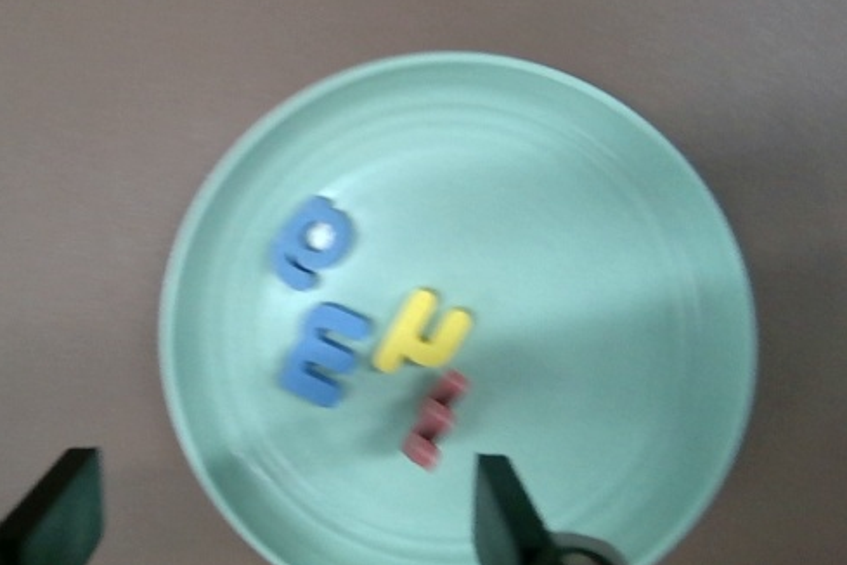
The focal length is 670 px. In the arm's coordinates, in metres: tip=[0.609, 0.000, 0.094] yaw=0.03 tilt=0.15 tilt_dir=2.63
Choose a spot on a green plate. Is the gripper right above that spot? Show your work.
Green plate: at (603, 246)
Going straight down, the gripper lands at: (333, 398)
Gap right in the picture ≈ 0.098 m
Gap up in the picture ≈ 0.056 m
Picture right, in the arm's axes = (cos(yaw), sin(yaw)) = (cos(0.03), sin(0.03)) = (1.000, 0.030)
Picture up, in the arm's axes = (-sin(yaw), cos(yaw)) = (-0.030, 1.000)
Move = gap right · picture right + gap up · picture up = 0.098 · (1.000, 0.030) + 0.056 · (-0.030, 1.000) = (0.096, 0.059) m
Target = tip + move = (0.609, 0.000) + (0.096, 0.059) = (0.705, 0.059) m
Distance to move = √(0.096² + 0.059²) = 0.113 m
Lined up (within 0.02 m)? 0.113 ≥ 0.02, so no
